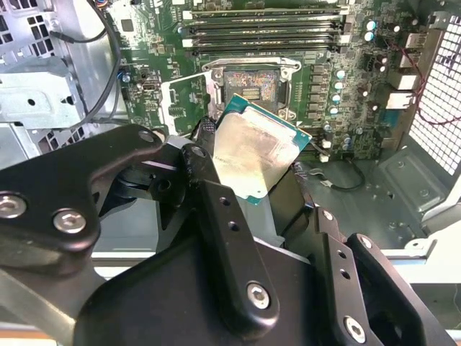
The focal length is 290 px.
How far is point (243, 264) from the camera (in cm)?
6.7
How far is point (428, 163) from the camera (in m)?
0.265
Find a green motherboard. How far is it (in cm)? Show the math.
Pixel: (314, 61)
Opposite edges: (120, 79), (388, 79)
Size in the image = 388 − 120 = 268 px
Actual size ≈ 28.4 cm
Depth = focal length × actual size ÷ size in the image = 290 × 28.4 ÷ 268 = 30.7 cm
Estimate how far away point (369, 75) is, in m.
0.298
